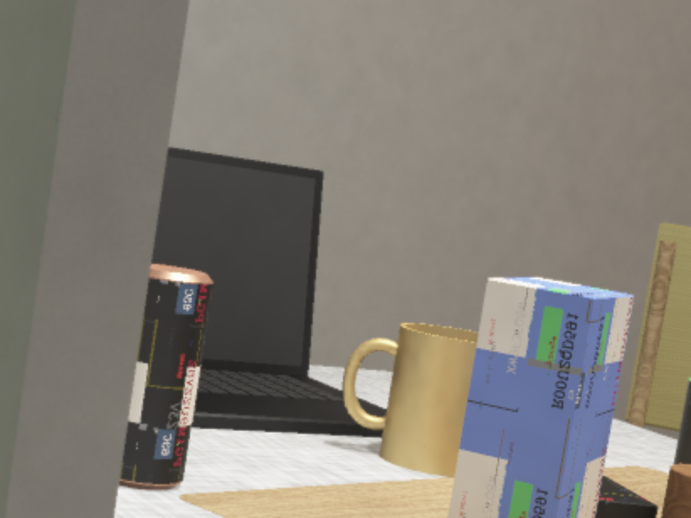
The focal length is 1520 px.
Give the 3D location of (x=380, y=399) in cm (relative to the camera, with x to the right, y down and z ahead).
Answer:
(3.4, 13.4, 144.0)

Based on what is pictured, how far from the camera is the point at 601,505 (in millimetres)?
970

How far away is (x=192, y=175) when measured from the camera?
1.377m

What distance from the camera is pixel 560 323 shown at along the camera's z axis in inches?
32.26

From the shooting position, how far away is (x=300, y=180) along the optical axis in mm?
1435

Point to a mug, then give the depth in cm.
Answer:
(419, 396), 111.3 cm

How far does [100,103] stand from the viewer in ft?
0.846

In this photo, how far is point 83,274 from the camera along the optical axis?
260 millimetres

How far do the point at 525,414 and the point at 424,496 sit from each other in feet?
0.717

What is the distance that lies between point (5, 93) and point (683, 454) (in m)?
0.884

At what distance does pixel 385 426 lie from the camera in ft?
3.749

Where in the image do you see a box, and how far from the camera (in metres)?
[535, 431], 0.825 metres

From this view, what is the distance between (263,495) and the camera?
0.955m

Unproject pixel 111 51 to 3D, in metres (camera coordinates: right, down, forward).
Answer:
(-0.039, -0.035, 0.258)
